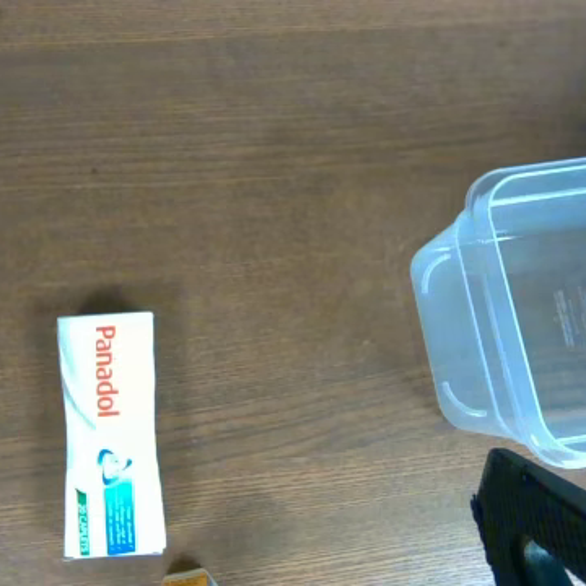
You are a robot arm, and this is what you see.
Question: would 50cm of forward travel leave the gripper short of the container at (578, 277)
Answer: no

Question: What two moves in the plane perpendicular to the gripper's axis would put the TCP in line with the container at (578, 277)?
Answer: right by 226mm, then down by 66mm

